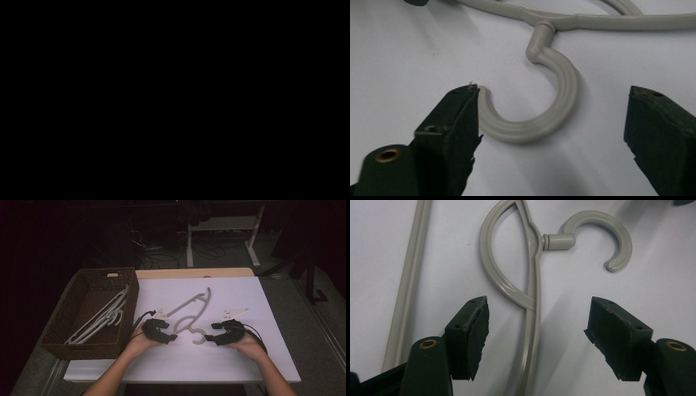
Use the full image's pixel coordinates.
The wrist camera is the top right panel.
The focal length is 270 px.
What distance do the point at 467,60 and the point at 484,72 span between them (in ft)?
0.058

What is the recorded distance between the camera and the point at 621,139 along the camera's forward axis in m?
0.140

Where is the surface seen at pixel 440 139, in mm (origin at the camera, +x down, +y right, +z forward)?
(10, -20, 66)

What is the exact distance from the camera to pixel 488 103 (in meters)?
0.160

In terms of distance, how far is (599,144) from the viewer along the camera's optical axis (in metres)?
0.140

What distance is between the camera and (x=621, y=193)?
0.418 ft

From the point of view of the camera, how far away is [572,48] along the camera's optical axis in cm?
17.5

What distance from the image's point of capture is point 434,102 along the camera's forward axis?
168mm

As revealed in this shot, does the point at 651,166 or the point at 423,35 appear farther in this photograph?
the point at 423,35

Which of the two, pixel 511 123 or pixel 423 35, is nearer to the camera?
pixel 511 123

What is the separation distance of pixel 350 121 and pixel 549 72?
0.424 feet

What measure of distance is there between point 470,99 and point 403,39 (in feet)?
0.472

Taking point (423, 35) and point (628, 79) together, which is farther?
point (423, 35)

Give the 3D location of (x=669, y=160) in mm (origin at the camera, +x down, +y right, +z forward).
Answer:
(17, 41, 75)

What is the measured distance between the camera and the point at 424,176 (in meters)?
0.068

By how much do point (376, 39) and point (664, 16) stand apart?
0.210 meters

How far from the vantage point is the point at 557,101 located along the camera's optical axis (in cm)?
15.4

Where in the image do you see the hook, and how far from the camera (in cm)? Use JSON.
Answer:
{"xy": [561, 97], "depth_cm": 15.5}
